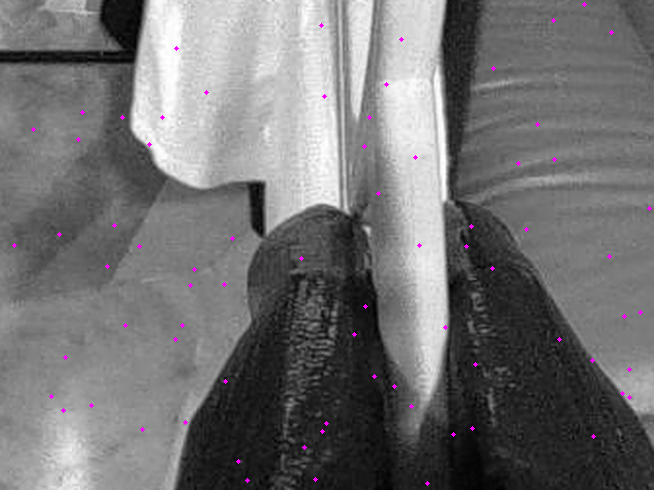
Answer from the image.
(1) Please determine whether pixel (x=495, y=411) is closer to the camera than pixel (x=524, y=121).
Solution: Yes.
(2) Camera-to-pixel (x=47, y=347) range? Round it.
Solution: 0.84m.
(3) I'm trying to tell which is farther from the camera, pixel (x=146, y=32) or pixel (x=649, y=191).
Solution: Pixel (x=649, y=191).
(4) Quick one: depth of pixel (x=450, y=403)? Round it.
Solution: 0.07m.
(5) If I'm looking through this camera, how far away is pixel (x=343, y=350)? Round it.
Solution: 0.07m.
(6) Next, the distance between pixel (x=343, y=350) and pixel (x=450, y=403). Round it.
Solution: 0.01m.
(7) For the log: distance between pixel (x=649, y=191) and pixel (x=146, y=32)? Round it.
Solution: 0.36m.
